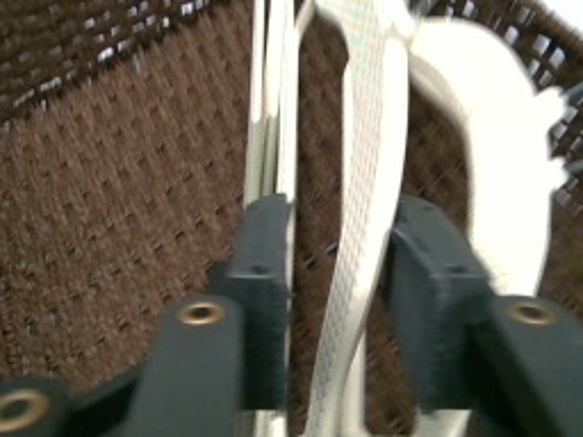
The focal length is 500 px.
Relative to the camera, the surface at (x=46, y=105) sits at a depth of 30 cm.
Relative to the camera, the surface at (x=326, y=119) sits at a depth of 26 cm.
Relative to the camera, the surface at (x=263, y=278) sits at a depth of 8 cm.
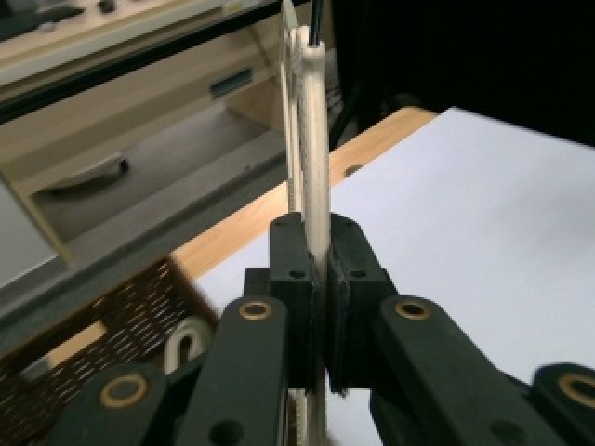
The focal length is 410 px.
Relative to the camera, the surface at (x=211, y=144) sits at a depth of 200 cm.
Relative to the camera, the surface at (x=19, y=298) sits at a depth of 137 cm.
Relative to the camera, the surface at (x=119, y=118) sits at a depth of 139 cm.
